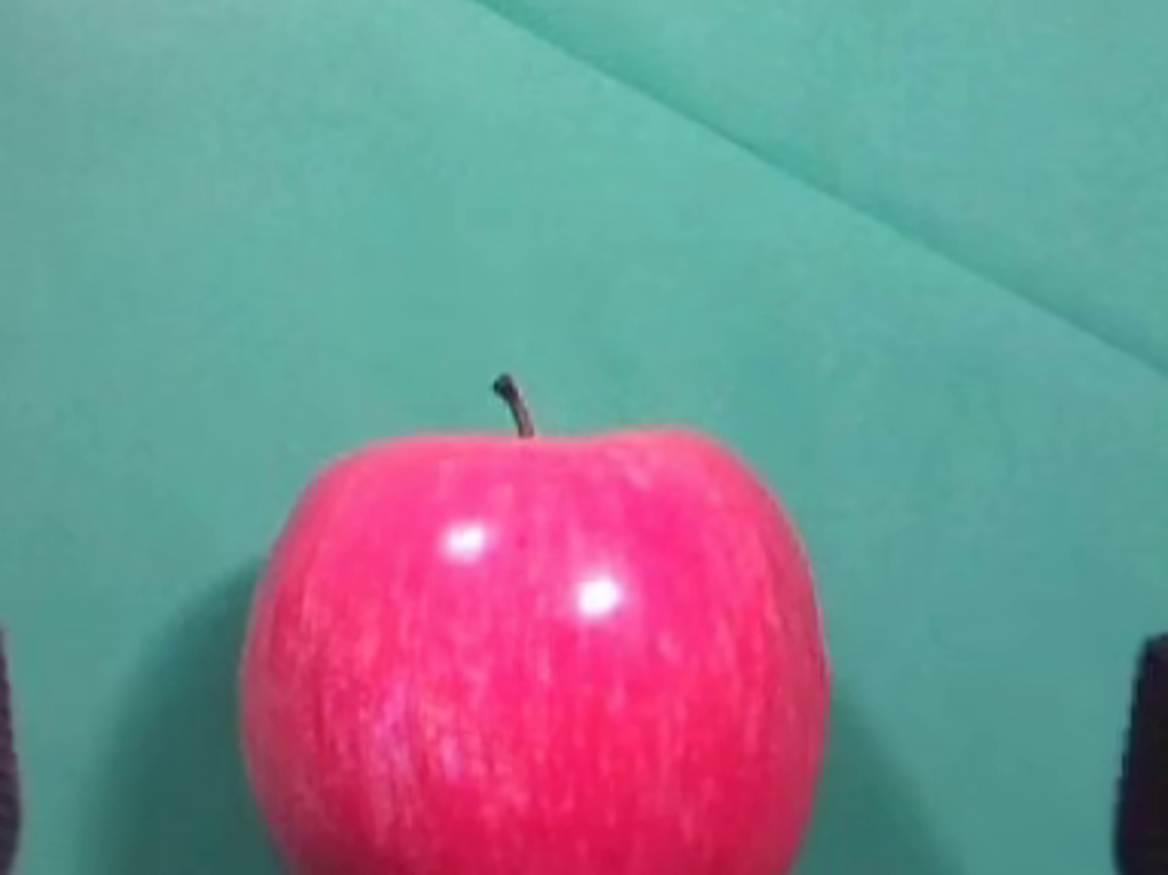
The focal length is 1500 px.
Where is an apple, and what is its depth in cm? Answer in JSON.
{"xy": [538, 681], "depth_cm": 16.7}
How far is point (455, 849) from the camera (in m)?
0.169
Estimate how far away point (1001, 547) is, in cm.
25.3
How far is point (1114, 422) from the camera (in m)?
0.258
